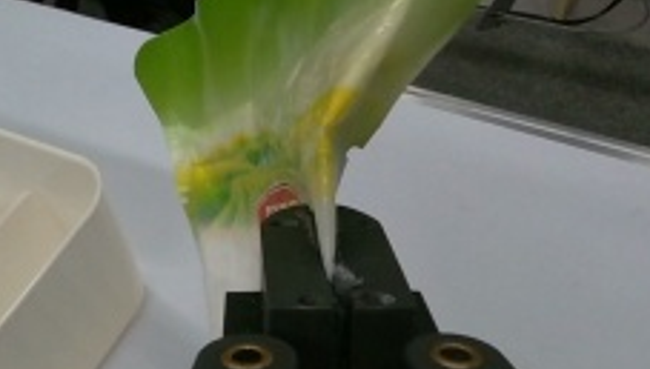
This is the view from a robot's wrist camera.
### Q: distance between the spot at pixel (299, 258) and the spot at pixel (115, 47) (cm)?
Roughly 44.8 centimeters.

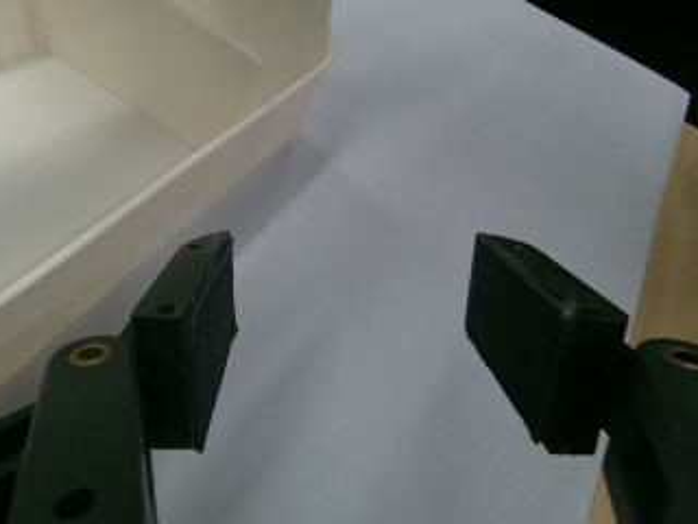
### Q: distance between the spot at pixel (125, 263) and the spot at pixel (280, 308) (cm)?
Roughly 6.2 centimeters.

